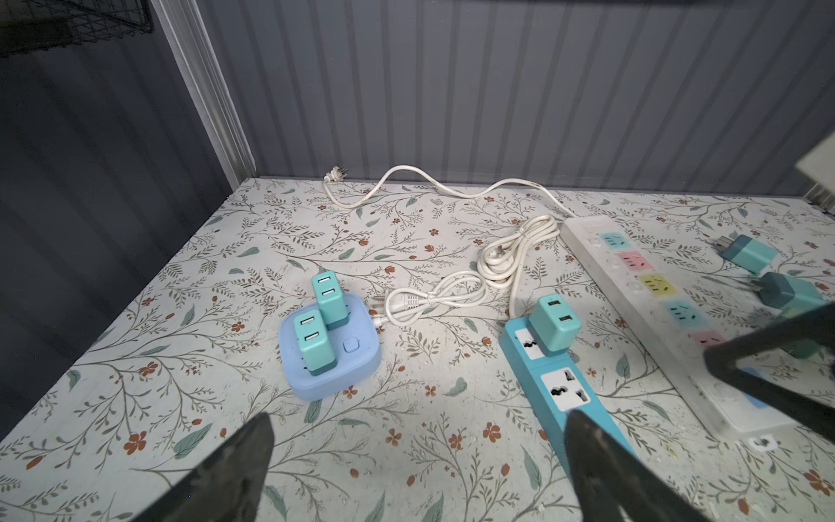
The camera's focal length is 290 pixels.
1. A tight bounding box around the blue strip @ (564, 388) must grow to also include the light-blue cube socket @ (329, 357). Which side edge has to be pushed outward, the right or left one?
Left
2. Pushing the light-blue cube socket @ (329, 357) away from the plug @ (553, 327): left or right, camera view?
Left
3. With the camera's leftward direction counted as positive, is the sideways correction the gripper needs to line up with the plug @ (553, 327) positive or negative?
Negative
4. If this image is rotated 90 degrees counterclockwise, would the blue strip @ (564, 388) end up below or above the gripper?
Above
